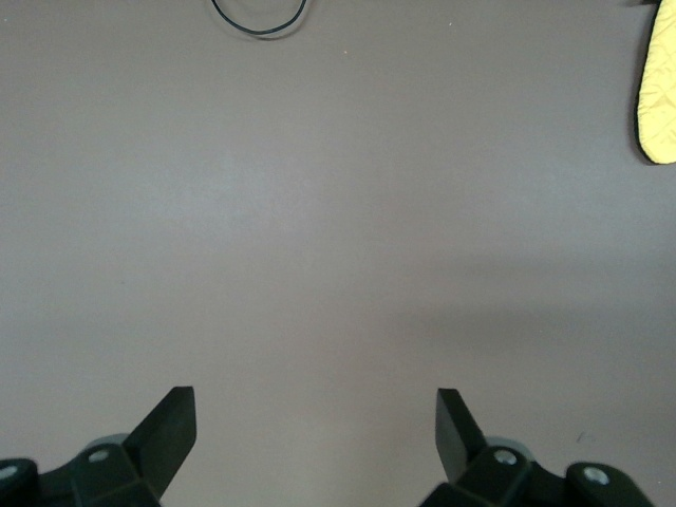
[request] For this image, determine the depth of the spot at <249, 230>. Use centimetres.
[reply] about 62.2 cm
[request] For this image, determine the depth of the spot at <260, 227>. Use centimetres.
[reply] about 62.1 cm
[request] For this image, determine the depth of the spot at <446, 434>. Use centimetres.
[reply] about 13.8 cm
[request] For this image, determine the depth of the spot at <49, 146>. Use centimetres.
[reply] about 62.5 cm
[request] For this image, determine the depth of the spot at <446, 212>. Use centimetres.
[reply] about 60.7 cm
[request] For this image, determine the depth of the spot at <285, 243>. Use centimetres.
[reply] about 62.1 cm
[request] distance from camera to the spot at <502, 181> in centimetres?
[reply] about 60.1 cm
